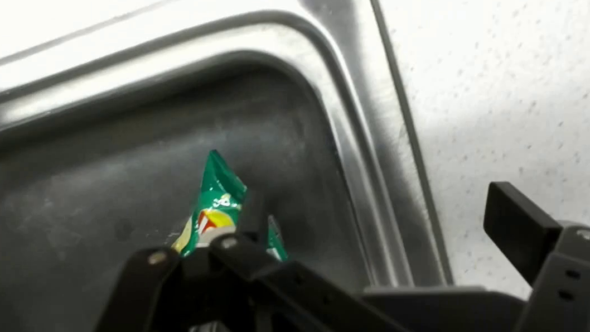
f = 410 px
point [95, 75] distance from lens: 26.3 centimetres.
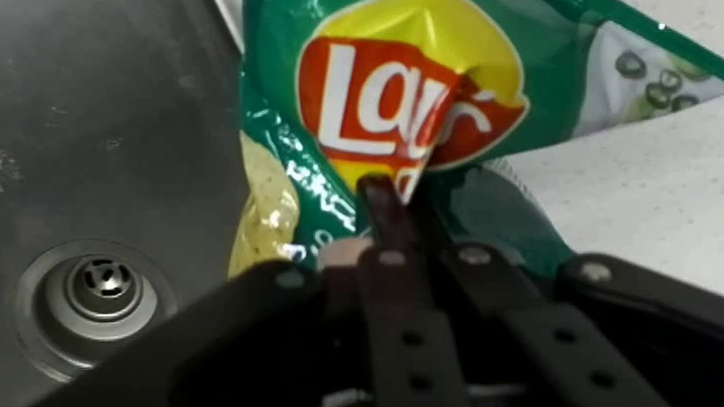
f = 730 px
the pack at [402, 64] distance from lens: 14.8 centimetres.
